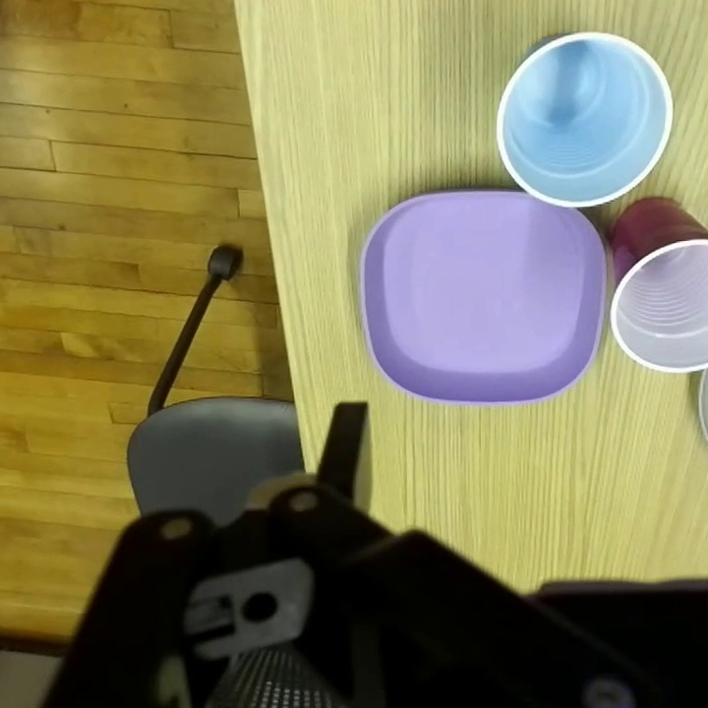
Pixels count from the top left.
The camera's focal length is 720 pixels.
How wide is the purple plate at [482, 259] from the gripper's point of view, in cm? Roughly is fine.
19

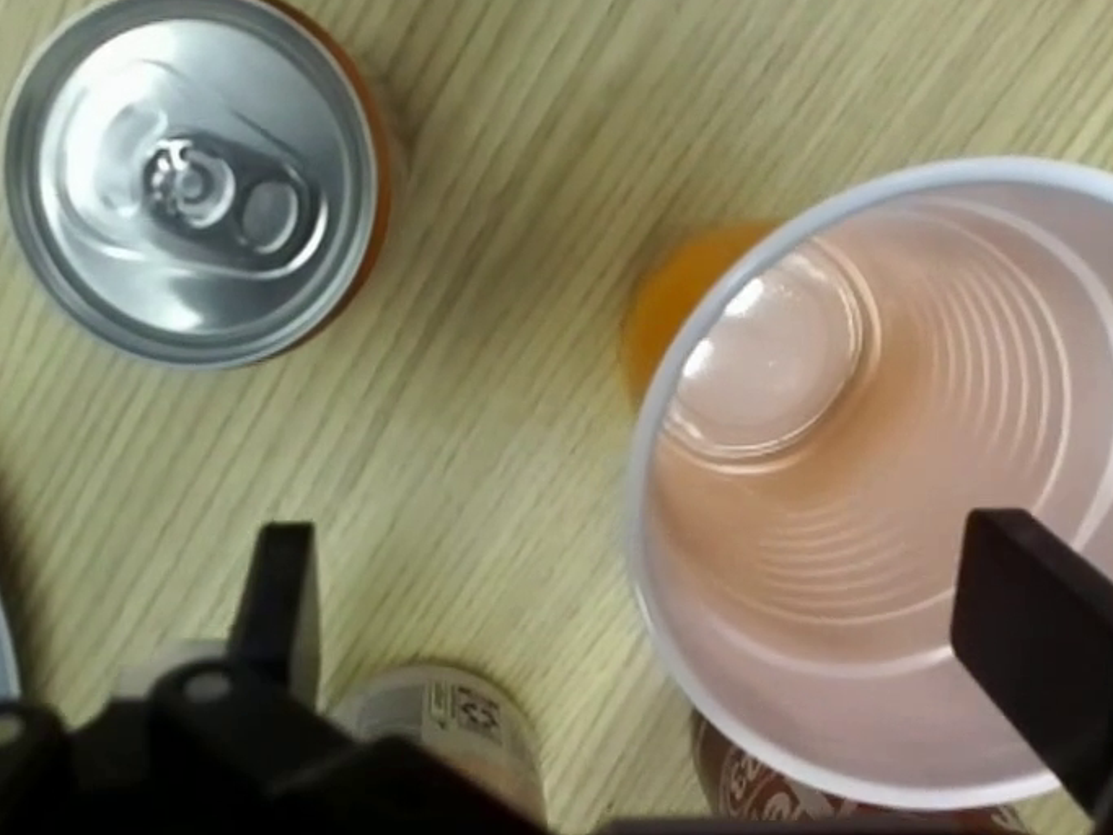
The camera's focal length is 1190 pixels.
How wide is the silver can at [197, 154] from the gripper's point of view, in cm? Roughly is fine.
5

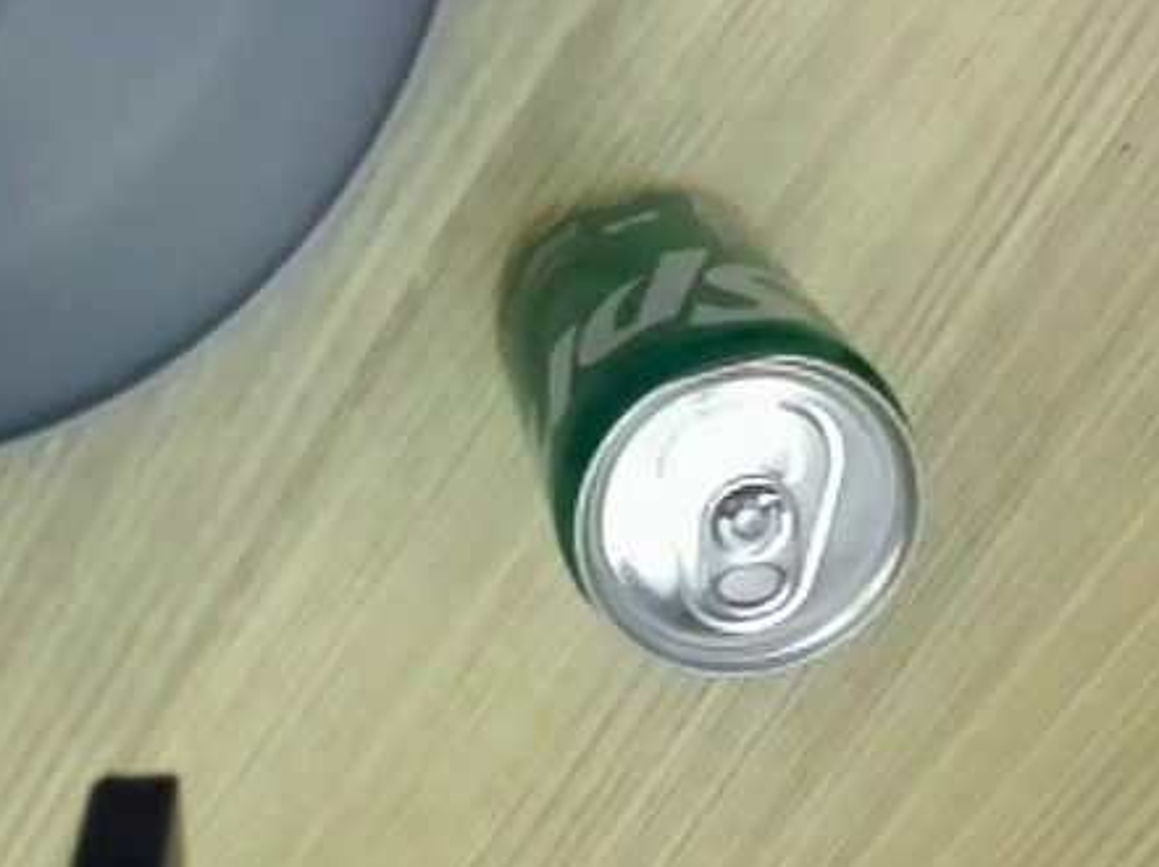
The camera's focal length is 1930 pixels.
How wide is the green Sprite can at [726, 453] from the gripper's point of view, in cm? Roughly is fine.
5

